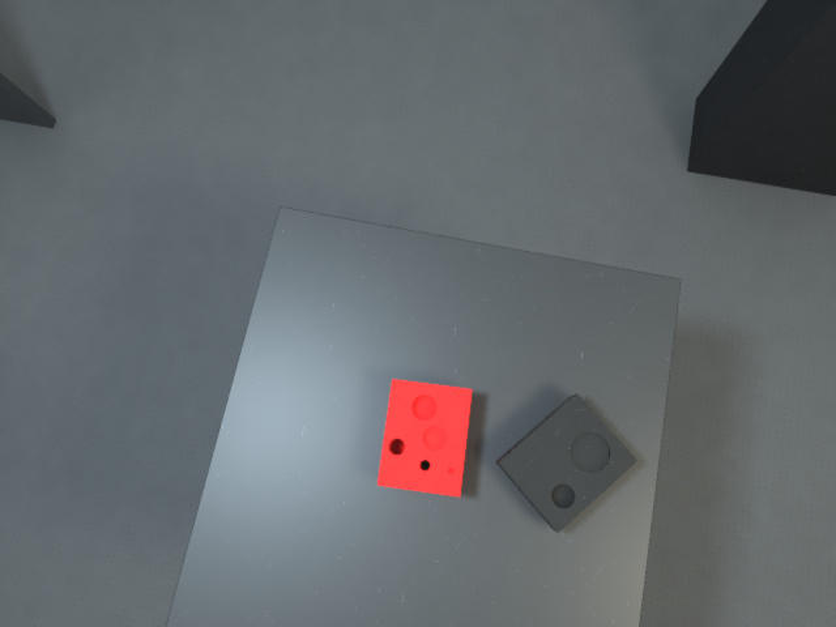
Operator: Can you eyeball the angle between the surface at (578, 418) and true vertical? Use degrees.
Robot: 90
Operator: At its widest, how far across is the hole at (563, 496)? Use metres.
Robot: 0.032
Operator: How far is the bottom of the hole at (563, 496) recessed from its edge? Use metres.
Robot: 0.014
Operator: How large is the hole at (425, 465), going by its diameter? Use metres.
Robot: 0.015
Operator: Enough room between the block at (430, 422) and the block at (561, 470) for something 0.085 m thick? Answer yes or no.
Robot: No.
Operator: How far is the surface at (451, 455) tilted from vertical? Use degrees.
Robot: 90
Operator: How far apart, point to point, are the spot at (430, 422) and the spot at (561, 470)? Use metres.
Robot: 0.190
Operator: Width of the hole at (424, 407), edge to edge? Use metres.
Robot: 0.036
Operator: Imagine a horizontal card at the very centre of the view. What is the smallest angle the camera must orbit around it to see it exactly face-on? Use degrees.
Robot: 13
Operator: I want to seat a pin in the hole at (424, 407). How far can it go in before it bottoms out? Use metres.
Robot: 0.011
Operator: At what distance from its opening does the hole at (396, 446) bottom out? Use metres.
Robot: 0.040
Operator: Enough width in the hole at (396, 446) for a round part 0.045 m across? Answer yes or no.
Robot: No.
